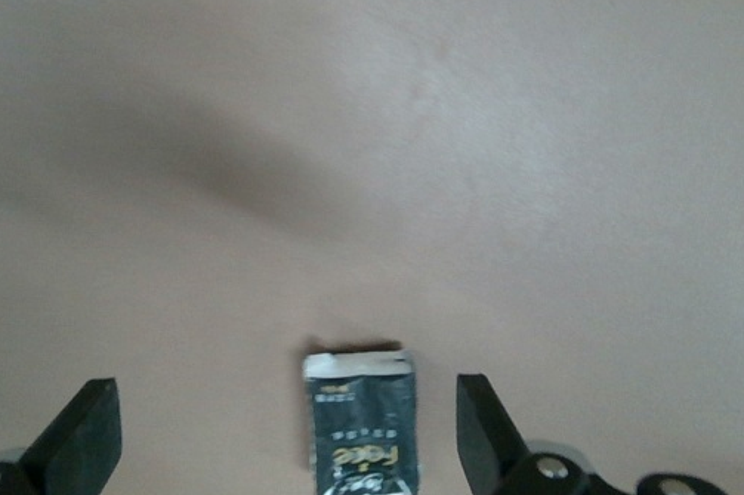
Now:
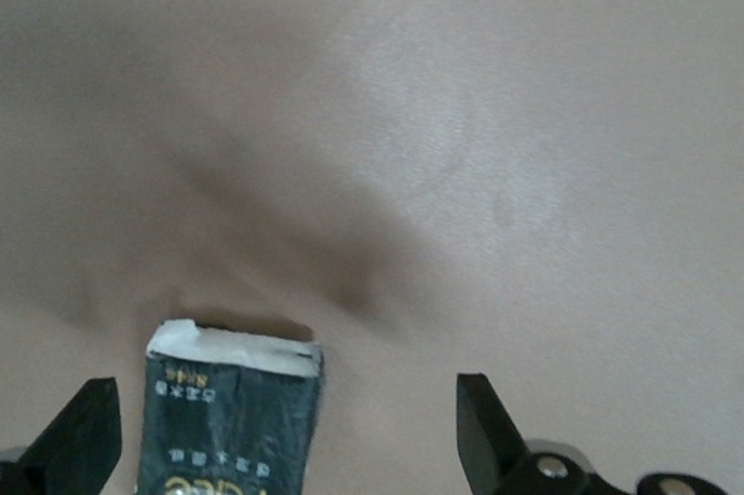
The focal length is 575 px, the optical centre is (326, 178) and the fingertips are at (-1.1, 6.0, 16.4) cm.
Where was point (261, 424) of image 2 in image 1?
[384, 407]
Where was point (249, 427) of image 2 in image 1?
[378, 410]
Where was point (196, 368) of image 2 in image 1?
[338, 382]
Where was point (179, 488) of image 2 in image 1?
[342, 454]
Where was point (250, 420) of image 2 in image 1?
[378, 406]
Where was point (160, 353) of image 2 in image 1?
[314, 377]
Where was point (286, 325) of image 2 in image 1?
[384, 342]
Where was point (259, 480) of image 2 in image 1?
[390, 440]
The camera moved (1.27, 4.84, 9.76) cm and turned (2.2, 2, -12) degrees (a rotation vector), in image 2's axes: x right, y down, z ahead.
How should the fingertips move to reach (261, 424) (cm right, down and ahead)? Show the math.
Same point in image 1: (384, 407)
Lens distortion: small
Without the rotation = (384, 407) rotated by (-2.2, -2, 12) degrees = (313, 438)
Parallax in x = 313 - 261 = 52 px
Pixels from centre = 313 - 326 = -13 px
Depth = (focal length * move right - pixels from centre * move ahead) / parallax = (575 * 1.27 - (-13) * 9.76) / 52 = (730.25 - (-126.88)) / 52 = 857.13 / 52 = 16.5 cm
Right of the camera = (x - centre x) * depth / focal length = (261 - 326) * 16.5 / 575 = -1.9 cm
Down from the camera = (y - centre y) * depth / focal length = (424 - 178) * 16.5 / 575 = 7.1 cm
From the fingertips = (right, down, depth) - fingertips = (-1.9, 7.1, 16.5) - (-1.1, 6.0, 16.4) = (-0.8, 1.1, 0.1) cm
Between the fingers? maybe
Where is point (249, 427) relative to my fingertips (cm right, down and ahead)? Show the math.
Same point in image 1: (378, 410)
Lens distortion: small
Without the rotation = (378, 410) rotated by (-2.2, -2, 12) degrees = (306, 439)
Parallax in x = 306 - 249 = 57 px
Pixels from centre = 306 - 326 = -20 px
Depth = (focal length * move right - pixels from centre * move ahead) / parallax = (575 * 1.27 - (-20) * 9.76) / 57 = (730.25 - (-195.2)) / 57 = 925.45 / 57 = 16.2 cm
Right of the camera = (x - centre x) * depth / focal length = (249 - 326) * 16.2 / 575 = -2.2 cm
Down from the camera = (y - centre y) * depth / focal length = (427 - 178) * 16.2 / 575 = 7.0 cm
From the fingertips = (right, down, depth) - fingertips = (-2.2, 7.0, 16.2) - (-1.1, 6.0, 16.4) = (-1.1, 1.0, -0.2) cm
Between the fingers? maybe
